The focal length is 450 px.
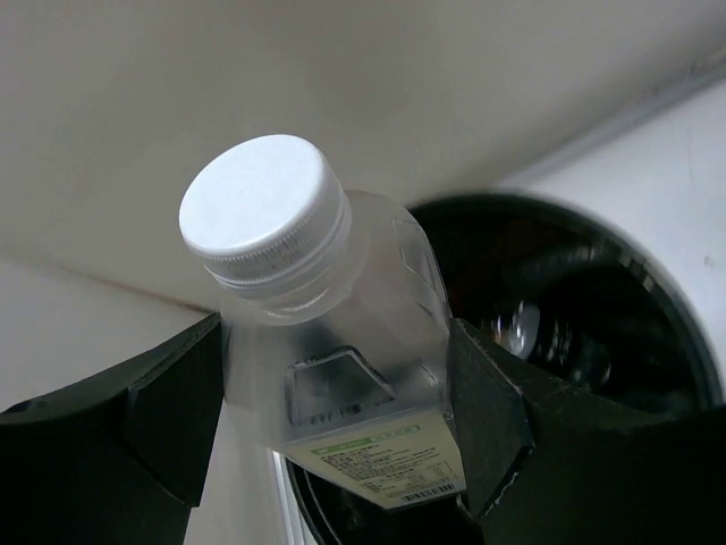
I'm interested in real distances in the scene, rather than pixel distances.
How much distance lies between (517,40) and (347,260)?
0.370 m

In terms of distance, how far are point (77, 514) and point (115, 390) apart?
0.021m

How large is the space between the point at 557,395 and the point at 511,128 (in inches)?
18.32

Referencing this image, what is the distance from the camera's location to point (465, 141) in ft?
1.589

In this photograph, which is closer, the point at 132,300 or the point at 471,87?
the point at 471,87

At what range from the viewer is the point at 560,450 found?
6.3 centimetres

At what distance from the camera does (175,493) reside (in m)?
0.104

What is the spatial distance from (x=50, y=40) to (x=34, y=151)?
0.348 feet

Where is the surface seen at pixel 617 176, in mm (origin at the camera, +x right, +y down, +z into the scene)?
(288, -110, 483)

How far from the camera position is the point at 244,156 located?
0.115 metres

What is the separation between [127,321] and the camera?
55.1 centimetres

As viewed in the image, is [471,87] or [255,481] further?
[255,481]

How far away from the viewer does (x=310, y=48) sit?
1.129 feet

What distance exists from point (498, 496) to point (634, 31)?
18.97 inches

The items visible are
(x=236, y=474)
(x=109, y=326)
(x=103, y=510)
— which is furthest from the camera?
(x=236, y=474)

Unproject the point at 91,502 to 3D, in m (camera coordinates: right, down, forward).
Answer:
(-0.043, 0.037, 0.073)

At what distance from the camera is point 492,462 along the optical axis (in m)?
0.096

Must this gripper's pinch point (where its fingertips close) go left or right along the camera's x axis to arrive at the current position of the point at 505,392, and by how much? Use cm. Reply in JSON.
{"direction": "right", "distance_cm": 3.5}

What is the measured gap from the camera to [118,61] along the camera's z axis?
0.316m

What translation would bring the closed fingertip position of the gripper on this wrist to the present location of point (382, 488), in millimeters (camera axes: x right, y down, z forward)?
(16, 62, 15)

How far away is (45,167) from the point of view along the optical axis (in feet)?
1.235

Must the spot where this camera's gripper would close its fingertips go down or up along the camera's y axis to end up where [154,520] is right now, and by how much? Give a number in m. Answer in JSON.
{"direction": "down", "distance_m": 0.035}

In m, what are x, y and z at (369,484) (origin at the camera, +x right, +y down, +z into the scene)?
(0.005, 0.074, 0.159)

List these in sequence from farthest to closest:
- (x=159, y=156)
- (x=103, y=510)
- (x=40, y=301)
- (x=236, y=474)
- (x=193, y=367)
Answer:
(x=236, y=474) > (x=40, y=301) > (x=159, y=156) > (x=193, y=367) > (x=103, y=510)

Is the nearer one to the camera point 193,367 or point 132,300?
point 193,367

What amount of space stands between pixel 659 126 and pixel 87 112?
0.555m

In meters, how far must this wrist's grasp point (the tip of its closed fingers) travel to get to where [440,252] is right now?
0.185
